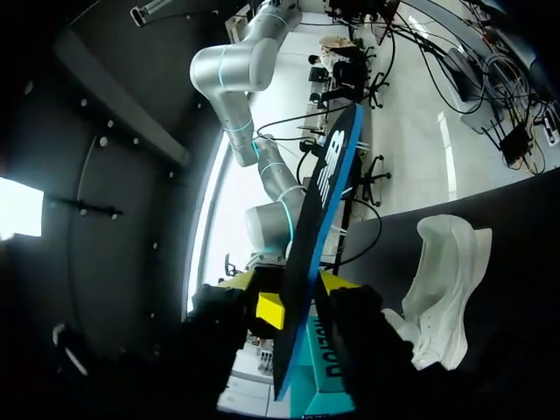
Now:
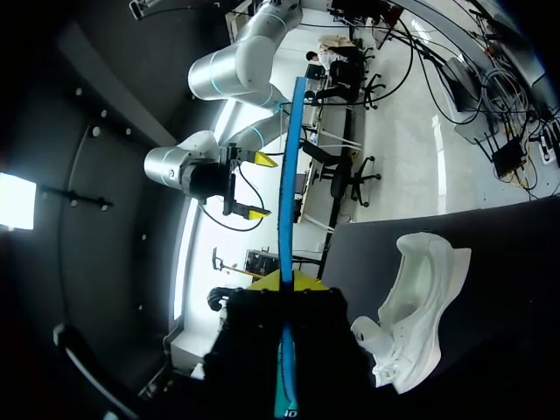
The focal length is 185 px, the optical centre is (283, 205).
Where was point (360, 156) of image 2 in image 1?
[368, 156]
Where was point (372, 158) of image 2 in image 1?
[381, 157]
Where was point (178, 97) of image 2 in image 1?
[184, 107]
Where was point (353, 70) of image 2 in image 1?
[357, 70]
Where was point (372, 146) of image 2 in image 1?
[380, 145]
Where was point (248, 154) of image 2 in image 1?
moved
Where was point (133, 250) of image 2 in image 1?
[144, 259]
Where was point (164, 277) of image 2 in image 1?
[177, 285]
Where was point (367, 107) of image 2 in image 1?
[373, 106]
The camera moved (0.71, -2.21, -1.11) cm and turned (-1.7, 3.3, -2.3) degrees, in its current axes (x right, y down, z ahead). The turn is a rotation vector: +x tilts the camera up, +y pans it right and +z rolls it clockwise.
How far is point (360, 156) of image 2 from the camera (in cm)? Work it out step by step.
In image 1: (368, 156)
Lens distortion: too large to triangulate
Depth ≈ 275.1 cm
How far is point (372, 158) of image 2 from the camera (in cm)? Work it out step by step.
In image 1: (381, 157)
Lens distortion: too large to triangulate
Depth ≈ 220.3 cm
